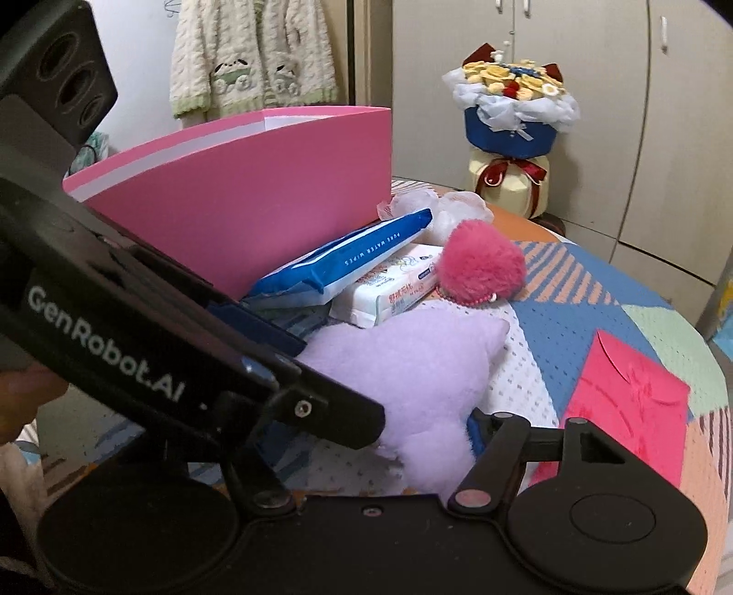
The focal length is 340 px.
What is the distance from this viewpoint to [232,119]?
13.59 inches

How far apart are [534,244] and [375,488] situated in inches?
11.86

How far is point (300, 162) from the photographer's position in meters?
0.224

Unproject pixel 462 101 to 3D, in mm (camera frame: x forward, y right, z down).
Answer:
(529, 174, -419)

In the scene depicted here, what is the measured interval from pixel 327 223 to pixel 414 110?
80.0cm

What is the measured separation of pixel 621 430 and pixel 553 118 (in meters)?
0.586

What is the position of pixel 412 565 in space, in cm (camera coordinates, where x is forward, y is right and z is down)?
(4.1, 0.6, 3.6)

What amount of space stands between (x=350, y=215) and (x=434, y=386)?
0.744ft

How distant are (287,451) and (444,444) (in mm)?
84

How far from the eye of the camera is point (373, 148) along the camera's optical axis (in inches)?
11.14

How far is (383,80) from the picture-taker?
993mm

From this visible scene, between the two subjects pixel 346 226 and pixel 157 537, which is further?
pixel 346 226

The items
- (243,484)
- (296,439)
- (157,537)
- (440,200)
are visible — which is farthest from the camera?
(440,200)

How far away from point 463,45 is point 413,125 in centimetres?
29.5

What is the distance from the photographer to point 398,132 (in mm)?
920

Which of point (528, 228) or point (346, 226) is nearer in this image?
point (346, 226)

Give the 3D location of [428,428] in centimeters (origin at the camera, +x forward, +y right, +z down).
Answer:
(10.1, 1.8, 3.2)

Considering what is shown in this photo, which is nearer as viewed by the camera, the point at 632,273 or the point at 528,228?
the point at 528,228

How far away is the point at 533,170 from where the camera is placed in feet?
1.961

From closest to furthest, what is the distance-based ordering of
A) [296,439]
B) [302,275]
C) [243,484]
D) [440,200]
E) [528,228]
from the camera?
[243,484]
[296,439]
[302,275]
[440,200]
[528,228]

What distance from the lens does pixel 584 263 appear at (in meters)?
0.301

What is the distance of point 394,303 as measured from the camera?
0.206 meters

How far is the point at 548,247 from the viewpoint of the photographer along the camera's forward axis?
325mm
